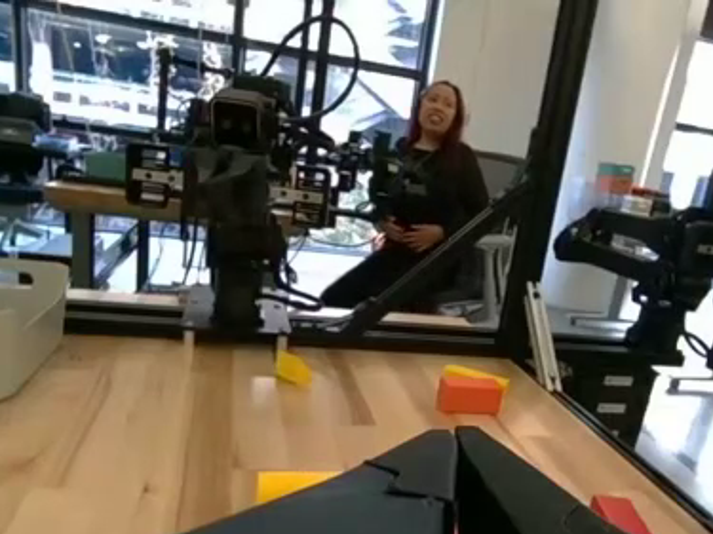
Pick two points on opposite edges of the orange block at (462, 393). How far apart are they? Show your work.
Physical size ~ 6.7 cm
Opposite edges: (438, 391), (500, 398)
Apparent size = sqrt((500 - 438)**2 + (398 - 391)**2) = 62 px
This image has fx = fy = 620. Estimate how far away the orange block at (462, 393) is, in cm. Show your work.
Depth = focal length * physical size / apparent size = 620 * 6.7 / 62 = 67.0 cm
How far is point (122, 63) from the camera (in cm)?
354.9
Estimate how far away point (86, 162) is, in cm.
191.2
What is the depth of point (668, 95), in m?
3.942
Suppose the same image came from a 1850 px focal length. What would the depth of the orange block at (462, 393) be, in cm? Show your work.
Depth = focal length * physical size / apparent size = 1850 * 6.7 / 62 = 199.9 cm
